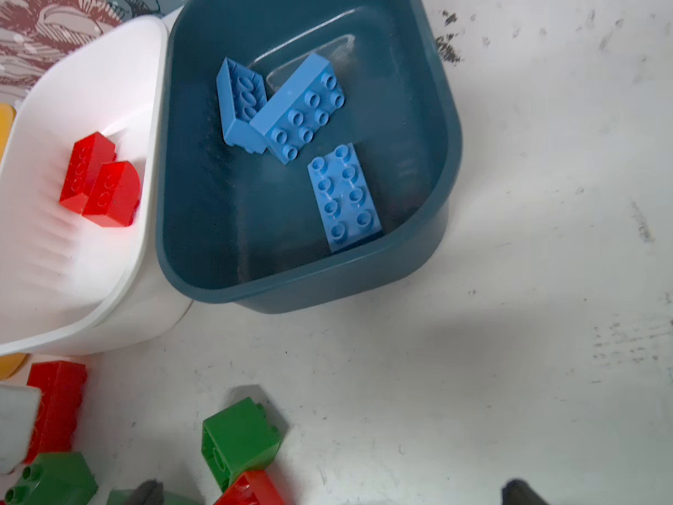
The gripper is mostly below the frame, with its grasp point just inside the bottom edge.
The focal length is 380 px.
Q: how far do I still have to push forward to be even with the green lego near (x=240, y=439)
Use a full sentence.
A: Looking down the gripper's axis, the fingertips are behind the green lego near (x=240, y=439) by 80 millimetres.
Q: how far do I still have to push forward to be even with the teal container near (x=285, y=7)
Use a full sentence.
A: Looking down the gripper's axis, the fingertips are behind the teal container near (x=285, y=7) by 288 millimetres.
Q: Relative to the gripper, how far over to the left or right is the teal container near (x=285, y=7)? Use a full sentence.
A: The sideways correction needed to align the end effector with the teal container near (x=285, y=7) is 34 millimetres to the left.
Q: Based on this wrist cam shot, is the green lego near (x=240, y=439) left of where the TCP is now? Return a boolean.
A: true
